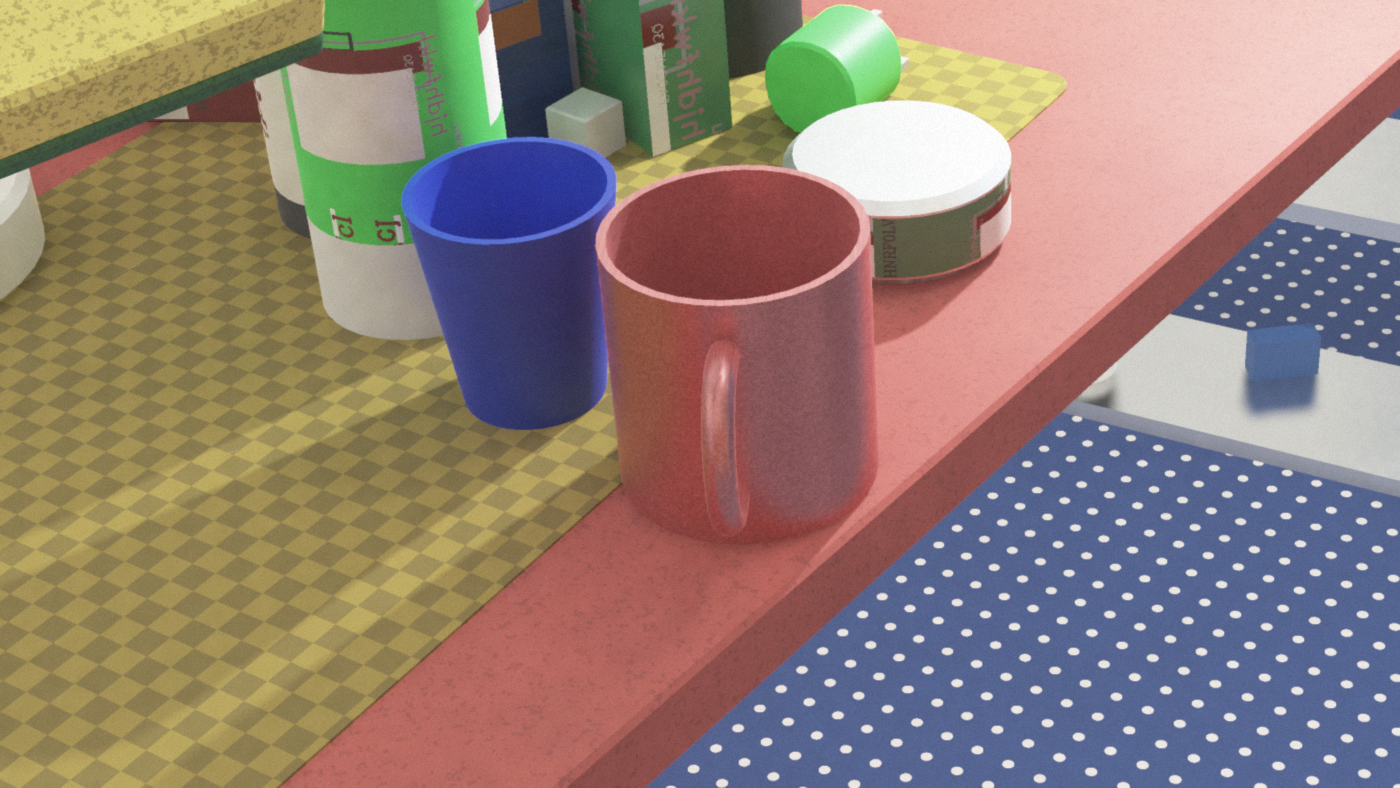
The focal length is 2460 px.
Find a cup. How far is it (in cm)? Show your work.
Location: (520, 287)
Opposite edges: (509, 138), (509, 428)
Span in the image = 428 - 138 = 290 px
Actual span: about 10.0 cm
Distance from the camera = focal length * actual span / span in the image = 2460 * 10.0 / 290 = 84.8 cm
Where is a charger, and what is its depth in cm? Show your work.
Location: (833, 66)
Opposite edges: (771, 102), (892, 33)
Span in the image = sqrt((892 - 771)^2 + (102 - 33)^2) = 139 px
Actual span: about 5.6 cm
Distance from the camera = focal length * actual span / span in the image = 2460 * 5.6 / 139 = 99.1 cm
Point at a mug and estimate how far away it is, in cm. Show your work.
Location: (741, 351)
Opposite edges: (728, 166), (750, 543)
Span in the image = sqrt((750 - 728)^2 + (543 - 166)^2) = 378 px
Actual span: about 12.3 cm
Distance from the camera = focal length * actual span / span in the image = 2460 * 12.3 / 378 = 80.0 cm
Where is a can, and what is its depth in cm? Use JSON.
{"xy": [915, 183], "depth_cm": 89.3}
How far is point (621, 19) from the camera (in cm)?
97.5
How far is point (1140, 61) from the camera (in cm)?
103.7
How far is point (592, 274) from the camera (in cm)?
81.3
